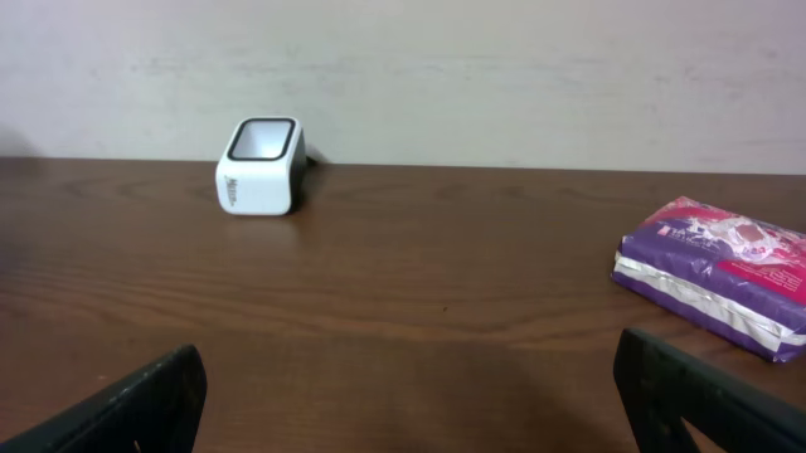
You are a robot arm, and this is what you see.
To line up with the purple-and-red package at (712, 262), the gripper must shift right.
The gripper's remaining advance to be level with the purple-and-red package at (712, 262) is 0.203 metres.
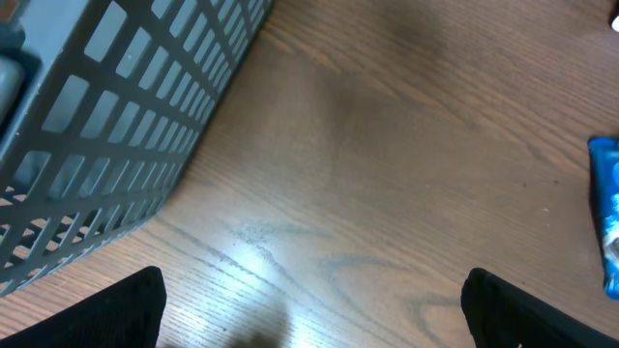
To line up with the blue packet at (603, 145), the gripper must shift right.
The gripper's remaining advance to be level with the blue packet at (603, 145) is 0.279 metres.
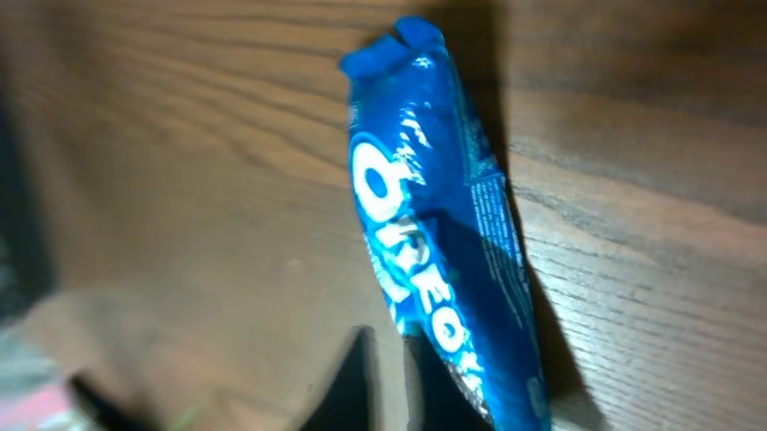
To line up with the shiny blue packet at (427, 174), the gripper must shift right.
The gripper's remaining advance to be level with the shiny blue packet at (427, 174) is 0.045 metres.
